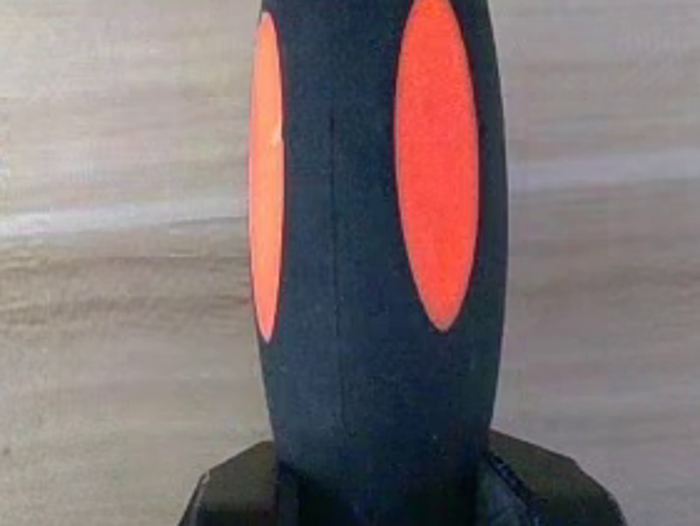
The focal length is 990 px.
(1) Please determine how far apart point <399, 125> and point <8, 395> are. Report lengths in cm.
Solution: ~6 centimetres
(2) How far from point <499, 168> is point <342, 21> in cm?
Solution: ~2 centimetres
(3) From this vantage point, how far off is point <78, 233> in cm?
Solution: ~13 centimetres
(4) What margin of depth does point <51, 140> have over point <399, 125> in cm?
Solution: ~4 centimetres
(5) Point <51, 140> from point <148, 370>, distance in cm?
Solution: ~3 centimetres
